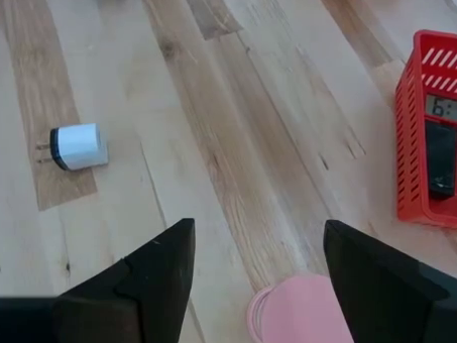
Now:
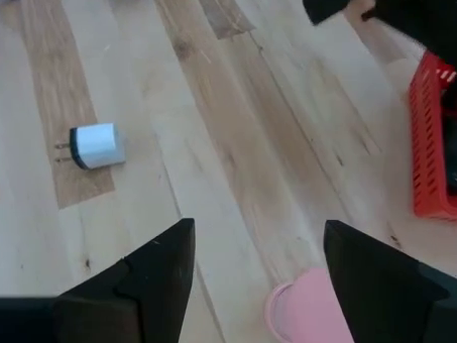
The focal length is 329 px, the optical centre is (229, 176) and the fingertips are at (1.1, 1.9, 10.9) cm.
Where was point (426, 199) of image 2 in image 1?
[409, 204]
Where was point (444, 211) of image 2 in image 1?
[426, 216]
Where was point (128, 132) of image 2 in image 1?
[111, 133]
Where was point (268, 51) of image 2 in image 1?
[255, 53]
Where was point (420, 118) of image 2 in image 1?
[405, 123]
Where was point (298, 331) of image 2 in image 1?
[279, 337]
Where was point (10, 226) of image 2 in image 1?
out of view
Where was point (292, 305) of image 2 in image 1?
[274, 310]
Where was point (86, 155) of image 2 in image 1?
[67, 157]
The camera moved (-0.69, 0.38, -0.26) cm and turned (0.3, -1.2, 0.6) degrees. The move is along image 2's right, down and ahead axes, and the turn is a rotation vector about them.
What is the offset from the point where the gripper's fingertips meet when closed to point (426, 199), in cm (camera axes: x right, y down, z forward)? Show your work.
In image 1: (409, 204)
Lens distortion: small
Corrected for the turn = (409, 204) rotated by (-0.3, 1.2, -0.6) degrees = (418, 204)
Parallax in x = 418 - 426 = -8 px, too small to triangulate
Estimated depth ~ 23.6 cm
Right of the camera ~ 14.3 cm
Down from the camera ~ 1.6 cm
Offset = (right, down, depth) - fingertips = (14.3, 1.6, 23.6) - (1.1, 1.9, 10.9) = (13.2, -0.3, 12.7) cm
Between the fingers? no
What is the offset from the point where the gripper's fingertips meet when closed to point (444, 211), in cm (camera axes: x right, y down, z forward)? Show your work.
In image 1: (426, 216)
Lens distortion: small
Corrected for the turn = (426, 216) rotated by (-0.3, 1.2, -0.6) degrees = (436, 216)
Parallax in x = 436 - 444 = -8 px, too small to triangulate
Estimated depth ~ 20.6 cm
Right of the camera = (x - centre x) * depth / focal length = (444 - 229) * 20.6 / 329 = 13.5 cm
Down from the camera = (y - centre y) * depth / focal length = (211 - 176) * 20.6 / 329 = 2.2 cm
Offset = (right, down, depth) - fingertips = (13.5, 2.2, 20.6) - (1.1, 1.9, 10.9) = (12.4, 0.3, 9.7) cm
Between the fingers? no
